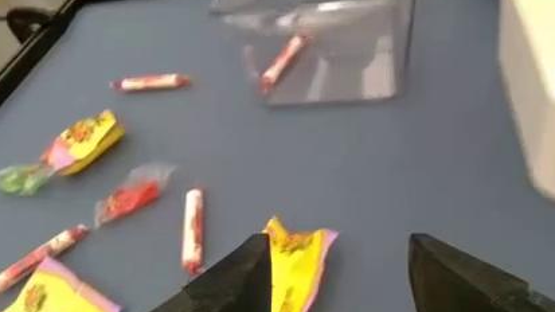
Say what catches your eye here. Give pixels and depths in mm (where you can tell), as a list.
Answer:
- clear tray (319, 20)
- yellow packet (297, 275): 257 mm

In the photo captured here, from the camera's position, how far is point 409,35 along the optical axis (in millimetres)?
325

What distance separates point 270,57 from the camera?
35.3 cm

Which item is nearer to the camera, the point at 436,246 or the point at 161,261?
the point at 436,246

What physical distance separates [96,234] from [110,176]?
0.062 metres

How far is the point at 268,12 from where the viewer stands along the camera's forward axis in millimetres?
319

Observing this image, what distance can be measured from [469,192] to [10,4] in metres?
3.771

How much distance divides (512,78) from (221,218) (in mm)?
245

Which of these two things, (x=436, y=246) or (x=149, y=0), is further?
(x=149, y=0)

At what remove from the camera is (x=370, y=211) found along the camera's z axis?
0.985 ft

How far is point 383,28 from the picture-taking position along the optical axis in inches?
12.52

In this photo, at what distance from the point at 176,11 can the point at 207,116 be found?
23.8 centimetres

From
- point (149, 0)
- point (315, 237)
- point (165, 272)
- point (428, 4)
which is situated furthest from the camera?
point (149, 0)

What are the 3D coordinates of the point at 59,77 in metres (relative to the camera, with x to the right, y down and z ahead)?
(-0.259, -0.093, 0.539)

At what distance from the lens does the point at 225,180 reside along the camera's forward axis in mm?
354

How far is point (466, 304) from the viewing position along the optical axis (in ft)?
0.237

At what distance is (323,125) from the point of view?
1.221 feet

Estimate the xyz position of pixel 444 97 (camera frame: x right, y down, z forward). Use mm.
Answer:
(140, -49, 362)
